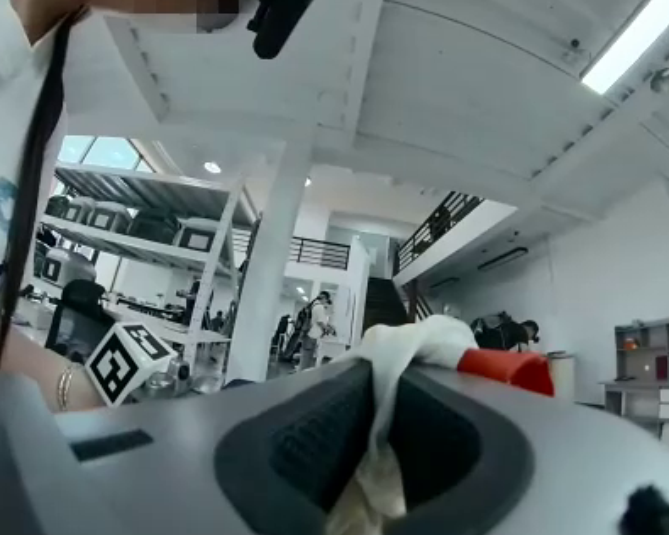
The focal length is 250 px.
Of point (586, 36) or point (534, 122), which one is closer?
point (586, 36)

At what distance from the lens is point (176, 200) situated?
5.748ft

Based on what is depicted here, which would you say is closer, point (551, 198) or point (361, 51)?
point (361, 51)

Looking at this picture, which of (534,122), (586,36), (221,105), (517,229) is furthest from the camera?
(517,229)

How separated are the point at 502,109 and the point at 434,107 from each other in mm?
556

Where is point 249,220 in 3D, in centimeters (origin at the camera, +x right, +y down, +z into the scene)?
(-64.4, -33.9, 189.9)

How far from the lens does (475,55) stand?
3.783 ft

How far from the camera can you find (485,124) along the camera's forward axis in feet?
5.52

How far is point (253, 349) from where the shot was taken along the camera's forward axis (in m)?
1.66

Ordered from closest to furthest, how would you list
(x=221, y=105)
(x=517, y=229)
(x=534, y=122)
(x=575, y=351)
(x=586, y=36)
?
(x=586, y=36), (x=534, y=122), (x=221, y=105), (x=575, y=351), (x=517, y=229)

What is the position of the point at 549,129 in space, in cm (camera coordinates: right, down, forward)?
(179.7, -115.3, 148.8)

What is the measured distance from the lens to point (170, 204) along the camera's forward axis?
183.5 cm

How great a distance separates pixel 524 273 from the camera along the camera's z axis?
358.9 centimetres

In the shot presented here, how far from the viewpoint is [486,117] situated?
1610 millimetres

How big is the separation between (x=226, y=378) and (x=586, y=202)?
160.39 inches

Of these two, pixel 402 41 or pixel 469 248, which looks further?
pixel 469 248

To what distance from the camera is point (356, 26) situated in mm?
1195

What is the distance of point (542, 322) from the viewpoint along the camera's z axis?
9.967 feet

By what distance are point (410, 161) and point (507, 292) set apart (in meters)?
3.36

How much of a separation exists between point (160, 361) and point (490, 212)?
3549 millimetres

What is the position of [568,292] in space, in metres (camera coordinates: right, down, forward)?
(3.141, 0.437, 2.617)

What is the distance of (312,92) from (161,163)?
722.0 centimetres

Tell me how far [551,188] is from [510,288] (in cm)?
248.3
